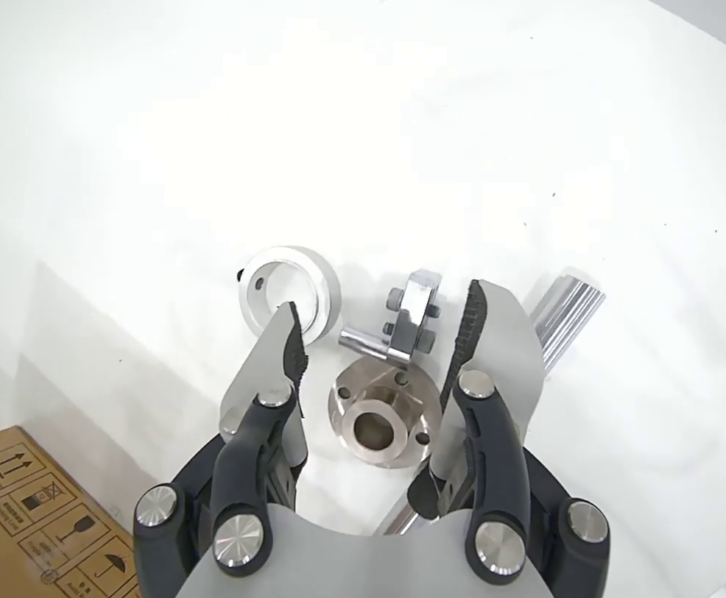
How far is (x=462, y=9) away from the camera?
5.21 inches

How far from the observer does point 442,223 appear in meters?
0.15

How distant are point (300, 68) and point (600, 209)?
0.469 ft

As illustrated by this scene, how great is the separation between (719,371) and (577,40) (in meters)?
0.14

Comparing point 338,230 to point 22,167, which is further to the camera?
point 22,167

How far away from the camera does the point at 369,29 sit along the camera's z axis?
0.477ft

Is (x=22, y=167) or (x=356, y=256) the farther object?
(x=22, y=167)

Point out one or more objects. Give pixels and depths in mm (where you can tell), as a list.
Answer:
- ring collar (291, 290)
- flange (377, 424): 154 mm
- fluted rod (567, 317): 129 mm

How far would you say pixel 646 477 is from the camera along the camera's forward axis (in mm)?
135

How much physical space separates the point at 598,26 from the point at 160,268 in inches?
9.33

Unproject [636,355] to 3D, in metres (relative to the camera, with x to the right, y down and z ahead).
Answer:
(0.109, 0.023, 0.131)

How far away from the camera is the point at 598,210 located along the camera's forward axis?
12.8 cm

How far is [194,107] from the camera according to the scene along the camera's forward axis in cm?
18.0

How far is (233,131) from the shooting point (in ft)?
0.57

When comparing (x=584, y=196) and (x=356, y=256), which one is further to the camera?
(x=356, y=256)

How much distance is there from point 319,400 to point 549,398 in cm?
11.0

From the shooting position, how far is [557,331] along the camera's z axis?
0.13 meters

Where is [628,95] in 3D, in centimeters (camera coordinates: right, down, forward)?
(9.8, -7.6, 11.8)
